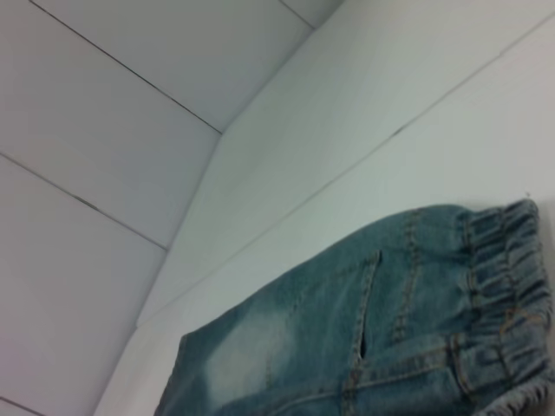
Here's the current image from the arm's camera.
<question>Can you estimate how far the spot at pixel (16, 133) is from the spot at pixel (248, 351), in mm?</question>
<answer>783 mm.</answer>
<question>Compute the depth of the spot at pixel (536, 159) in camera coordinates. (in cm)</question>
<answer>33.5 cm.</answer>
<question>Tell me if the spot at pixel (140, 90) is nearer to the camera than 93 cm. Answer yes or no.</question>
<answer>No.</answer>
